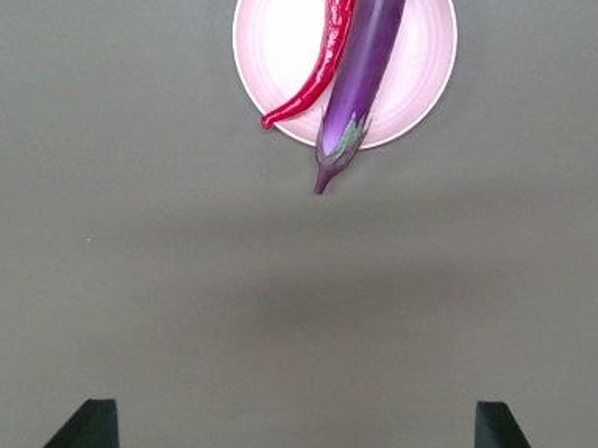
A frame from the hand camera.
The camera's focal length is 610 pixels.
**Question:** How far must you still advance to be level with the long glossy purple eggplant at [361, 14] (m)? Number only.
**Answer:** 0.339

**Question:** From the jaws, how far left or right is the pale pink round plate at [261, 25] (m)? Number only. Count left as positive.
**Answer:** 0.059

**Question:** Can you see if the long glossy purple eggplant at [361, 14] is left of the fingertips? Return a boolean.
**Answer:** False

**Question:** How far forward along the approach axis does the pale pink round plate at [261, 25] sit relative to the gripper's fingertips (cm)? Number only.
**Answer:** 39.5

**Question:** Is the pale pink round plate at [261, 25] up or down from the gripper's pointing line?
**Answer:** up

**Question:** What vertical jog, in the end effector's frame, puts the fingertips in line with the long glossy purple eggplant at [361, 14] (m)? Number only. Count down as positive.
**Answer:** -0.171

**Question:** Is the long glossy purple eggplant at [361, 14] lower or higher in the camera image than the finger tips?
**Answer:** Higher

